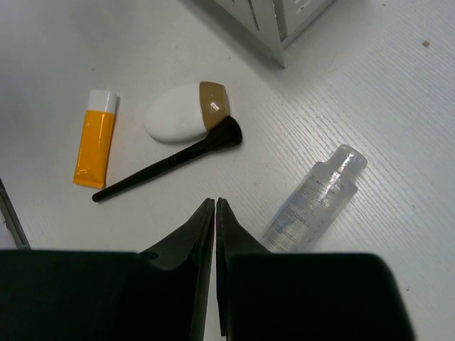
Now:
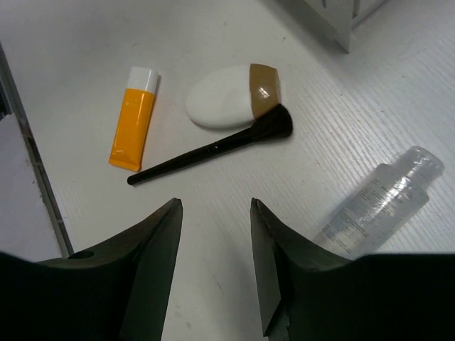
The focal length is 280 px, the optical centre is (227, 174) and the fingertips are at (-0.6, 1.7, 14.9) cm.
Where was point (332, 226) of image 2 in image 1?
[279, 220]
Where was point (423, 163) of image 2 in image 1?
[349, 159]
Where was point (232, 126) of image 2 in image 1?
[188, 138]
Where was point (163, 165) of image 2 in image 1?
[127, 180]
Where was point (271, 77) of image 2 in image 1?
[219, 92]
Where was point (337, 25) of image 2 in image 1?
[271, 46]
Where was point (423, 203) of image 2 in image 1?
[352, 192]
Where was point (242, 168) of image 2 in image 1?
[200, 177]
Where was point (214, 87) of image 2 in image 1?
[169, 104]
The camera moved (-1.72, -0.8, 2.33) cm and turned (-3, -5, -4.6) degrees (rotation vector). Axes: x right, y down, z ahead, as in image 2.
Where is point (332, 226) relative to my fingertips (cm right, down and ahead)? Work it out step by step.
Same point in image 1: (279, 220)
Lens distortion: small
With the camera's turn undone = (279, 220) rotated by (3, 5, 4.6) degrees = (301, 211)
Shift in x = 301 - 332 = -31 px
Pixels from centre = 301 - 227 = 74 px
Depth = (focal length × move right - pixels from centre × move ahead) / shift = (280 × (-1.72) - 74 × 2.33) / (-31) = (-481.6 - 172.42) / (-31) = -654.02 / (-31) = 21.1 cm
Right of the camera = (x - centre x) × depth / focal length = (332 - 227) × 21.1 / 280 = 7.9 cm
Down from the camera = (y - centre y) × depth / focal length = (226 - 174) × 21.1 / 280 = 3.9 cm
From the fingertips = (right, down, depth) - fingertips = (7.9, 3.9, 21.1) - (-0.6, 1.7, 14.9) = (8.5, 2.2, 6.2) cm
Between the fingers? no
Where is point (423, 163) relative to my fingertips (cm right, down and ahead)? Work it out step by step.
Same point in image 1: (349, 159)
Lens distortion: small
With the camera's turn undone = (349, 159) rotated by (3, 5, 4.6) degrees = (381, 155)
Shift in x = 381 - 423 = -42 px
Pixels from centre = 381 - 227 = 154 px
Depth = (focal length × move right - pixels from centre × move ahead) / shift = (280 × (-1.72) - 154 × 2.33) / (-42) = (-481.6 - 358.82) / (-42) = -840.42 / (-42) = 20.0 cm
Right of the camera ≈ 14.2 cm
Down from the camera ≈ -0.8 cm
From the fingertips = (right, down, depth) - fingertips = (14.2, -0.8, 20.0) - (-0.6, 1.7, 14.9) = (14.8, -2.5, 5.1) cm
Between the fingers? no
